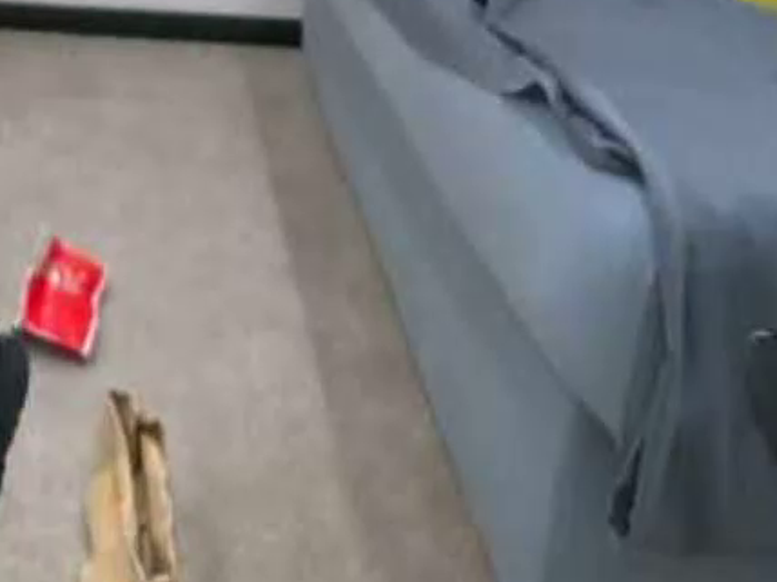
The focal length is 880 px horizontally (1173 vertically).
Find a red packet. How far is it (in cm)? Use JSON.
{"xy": [62, 294], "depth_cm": 97.2}
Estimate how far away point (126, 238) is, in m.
1.175
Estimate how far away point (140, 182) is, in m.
1.325
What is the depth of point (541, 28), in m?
0.767
